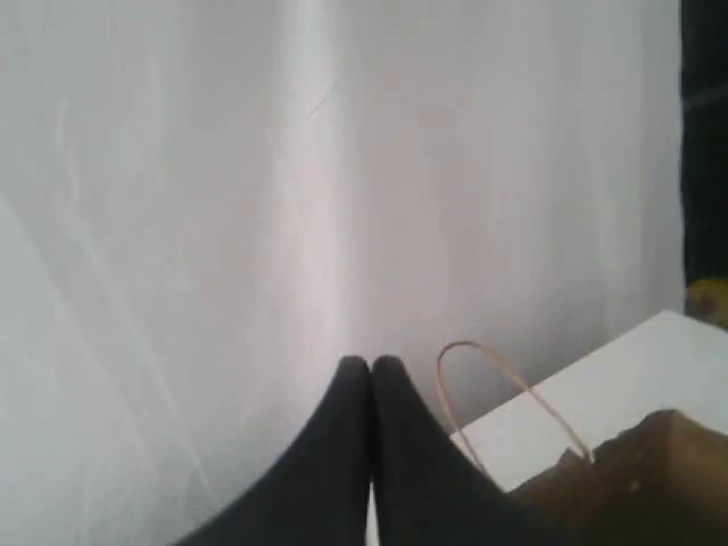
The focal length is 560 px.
the depth at the point at [209, 182], in centimeters? Answer in a sentence.
Answer: In this image, the depth of the point at [209, 182] is roughly 56.2 cm.
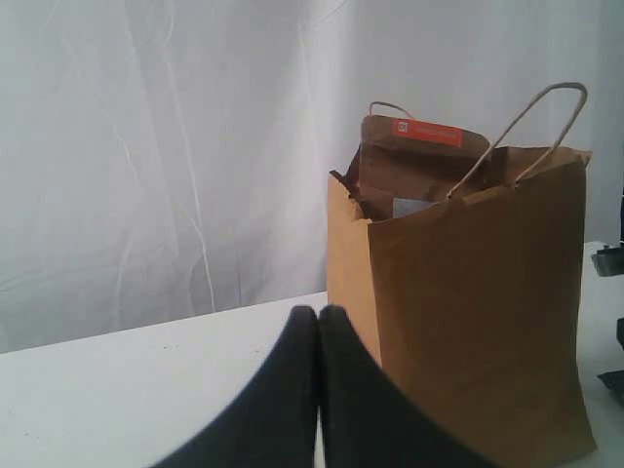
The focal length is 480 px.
the depth at the point at [133, 438], in centimeters? Answer in a sentence.
Answer: In this image, the depth of the point at [133, 438] is roughly 48.1 cm.
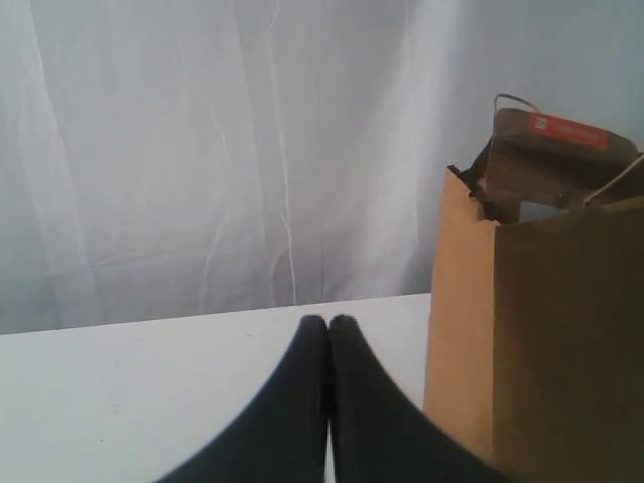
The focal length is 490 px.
the depth at the point at [181, 242], in centimeters? Answer in a sentence.
Answer: In this image, the depth of the point at [181, 242] is roughly 76.9 cm.
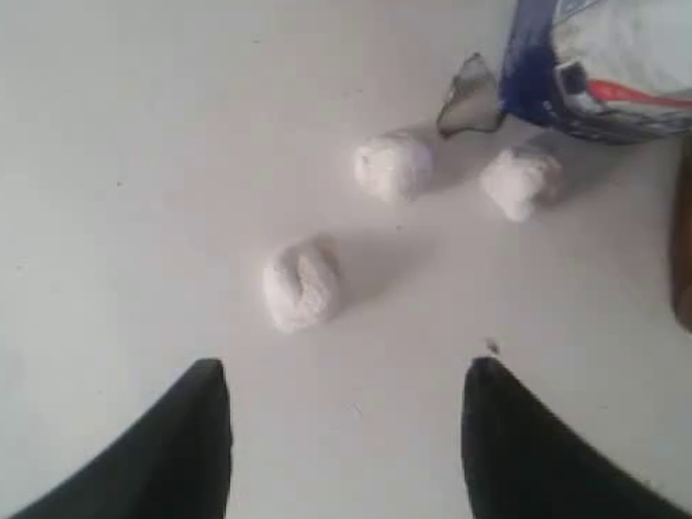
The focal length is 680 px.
the depth at the point at [20, 282], in centimeters? Answer in a sentence.
Answer: In this image, the depth of the point at [20, 282] is roughly 17.9 cm.
